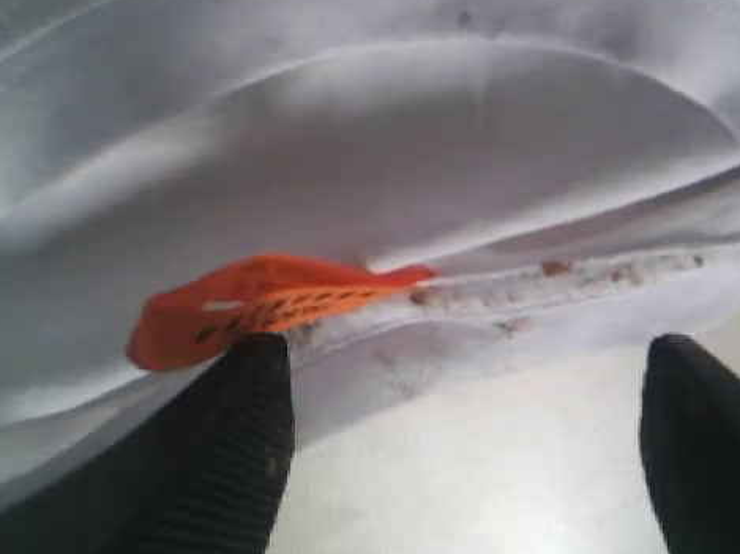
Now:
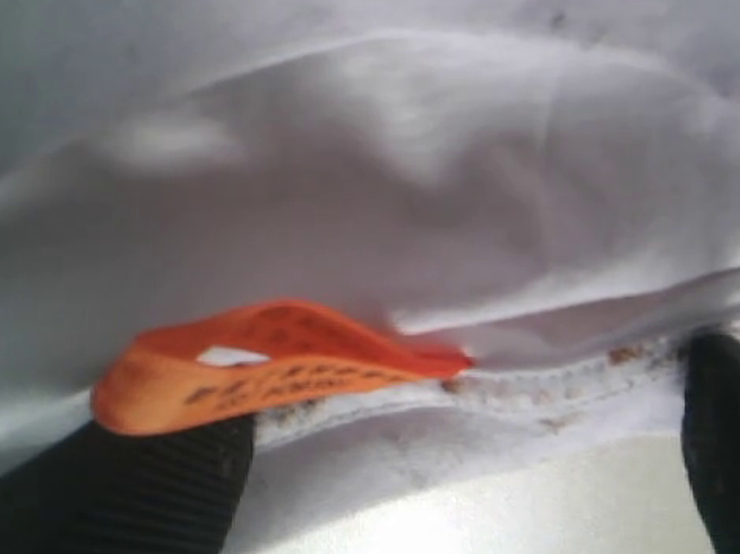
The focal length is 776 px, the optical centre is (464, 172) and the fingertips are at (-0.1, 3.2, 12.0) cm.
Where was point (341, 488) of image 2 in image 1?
[344, 404]
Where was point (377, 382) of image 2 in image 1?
[354, 301]
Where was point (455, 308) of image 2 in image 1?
[415, 245]
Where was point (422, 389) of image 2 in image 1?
[395, 305]
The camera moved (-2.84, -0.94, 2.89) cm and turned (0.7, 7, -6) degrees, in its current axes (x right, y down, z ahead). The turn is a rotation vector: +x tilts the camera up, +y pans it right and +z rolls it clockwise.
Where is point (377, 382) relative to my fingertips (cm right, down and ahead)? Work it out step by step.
In image 1: (354, 301)
Lens distortion: small
With the camera's turn undone = (354, 301) rotated by (-0.7, -7, 6) degrees = (241, 297)
Disparity in x = 241 - 377 = -136 px
Pixels from centre = 241 - 464 = -223 px
Depth = (focal length * move right - pixels from centre * move ahead) / disparity = (776 * (-2.84) - (-223) * 2.89) / (-136) = (-2203.84 - (-644.47)) / (-136) = -1559.37 / (-136) = 11.5 cm
Right of the camera = (x - centre x) * depth / focal length = (377 - 464) * 11.5 / 776 = -1.3 cm
Down from the camera = (y - centre y) * depth / focal length = (382 - 172) * 11.5 / 776 = 3.1 cm
Offset = (right, down, depth) - fingertips = (-1.3, 3.1, 11.5) - (-0.1, 3.2, 12.0) = (-1.2, -0.1, -0.5) cm
Would closing now pinch that exact spot? yes
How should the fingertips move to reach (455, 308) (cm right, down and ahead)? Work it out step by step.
In image 1: (415, 245)
Lens distortion: small
With the camera's turn undone = (415, 245) rotated by (-0.7, -7, 6) degrees = (311, 245)
Disparity in x = 311 - 455 = -144 px
Pixels from centre = 311 - 464 = -153 px
Depth = (focal length * move right - pixels from centre * move ahead) / disparity = (776 * (-2.84) - (-153) * 2.89) / (-144) = (-2203.84 - (-442.17)) / (-144) = -1761.67 / (-144) = 12.2 cm
Right of the camera = (x - centre x) * depth / focal length = (455 - 464) * 12.2 / 776 = -0.1 cm
Down from the camera = (y - centre y) * depth / focal length = (308 - 172) * 12.2 / 776 = 2.1 cm
Offset = (right, down, depth) - fingertips = (-0.1, 2.1, 12.2) - (-0.1, 3.2, 12.0) = (0.0, -1.1, 0.2) cm
Would closing now pinch that exact spot? maybe
